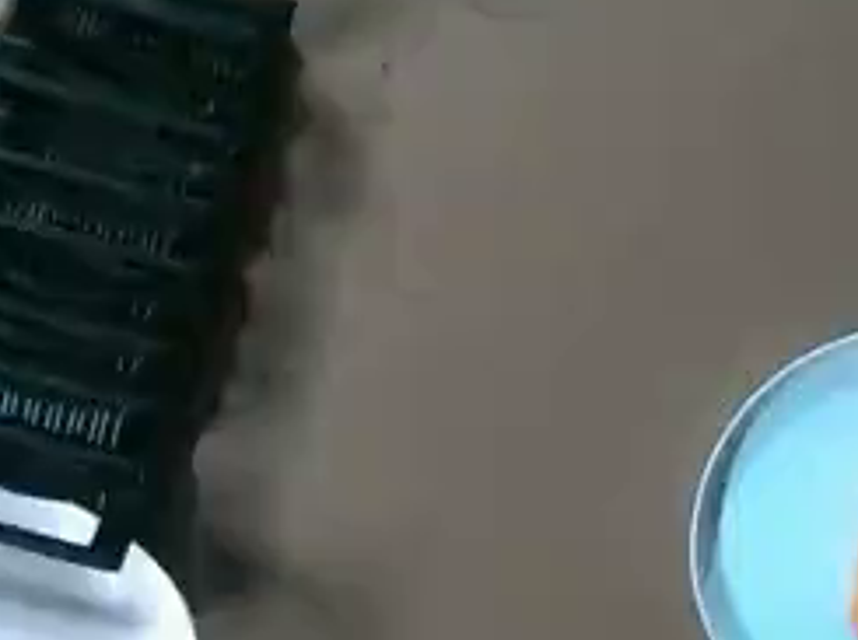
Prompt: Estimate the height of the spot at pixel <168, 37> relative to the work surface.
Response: Measured up from the work surface, the spot at pixel <168, 37> is at 0.03 m.

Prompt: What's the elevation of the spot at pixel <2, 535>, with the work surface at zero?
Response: Relative to the work surface, the height of the spot at pixel <2, 535> is 0.05 m.

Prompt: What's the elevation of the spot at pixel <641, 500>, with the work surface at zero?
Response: Relative to the work surface, the height of the spot at pixel <641, 500> is 0.00 m.

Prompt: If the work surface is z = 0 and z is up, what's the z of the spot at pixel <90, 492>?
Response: The spot at pixel <90, 492> is 0.04 m above the work surface.

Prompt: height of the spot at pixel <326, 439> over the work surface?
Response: Relative to the work surface, the height of the spot at pixel <326, 439> is 0.00 m.

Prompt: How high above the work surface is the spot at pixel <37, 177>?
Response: The spot at pixel <37, 177> is 0.03 m above the work surface.

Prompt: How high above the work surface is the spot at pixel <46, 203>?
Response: The spot at pixel <46, 203> is 0.03 m above the work surface.

